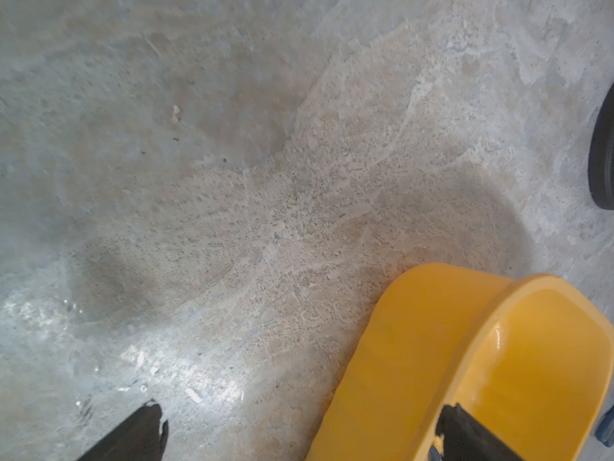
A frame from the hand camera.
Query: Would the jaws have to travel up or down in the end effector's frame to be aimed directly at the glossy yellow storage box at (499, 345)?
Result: down
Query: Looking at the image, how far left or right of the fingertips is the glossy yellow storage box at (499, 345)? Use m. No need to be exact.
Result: right 0.15
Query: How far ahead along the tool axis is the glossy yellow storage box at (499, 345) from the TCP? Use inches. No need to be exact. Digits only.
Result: 4
